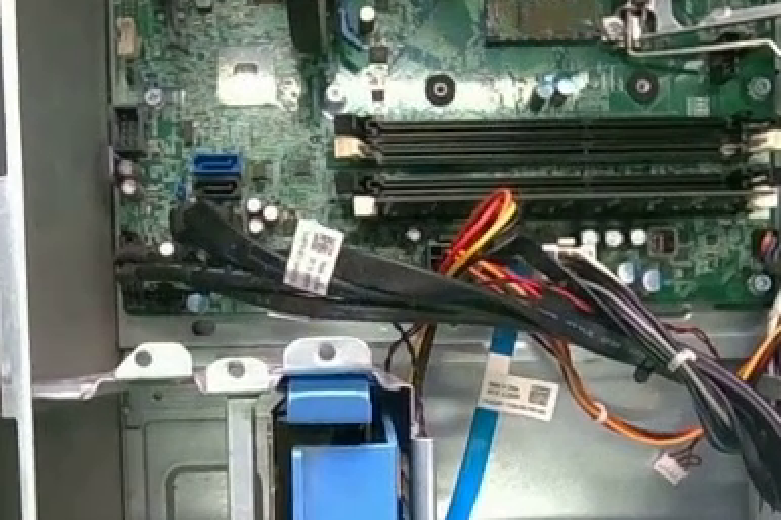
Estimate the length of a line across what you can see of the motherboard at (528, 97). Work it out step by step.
Actual size ≈ 24.3 cm
Edges: (114, 97), (775, 97)
Size in the image = 775 - 114 = 661 px
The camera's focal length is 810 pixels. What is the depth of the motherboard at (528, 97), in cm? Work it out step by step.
Distance from the camera = focal length × actual size / size in the image = 810 × 24.3 / 661 = 29.8 cm
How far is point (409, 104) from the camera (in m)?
0.294
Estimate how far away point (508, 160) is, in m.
0.289
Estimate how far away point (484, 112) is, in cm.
29.5
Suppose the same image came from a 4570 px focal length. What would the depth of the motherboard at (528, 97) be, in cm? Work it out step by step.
Distance from the camera = focal length × actual size / size in the image = 4570 × 24.3 / 661 = 168.0 cm
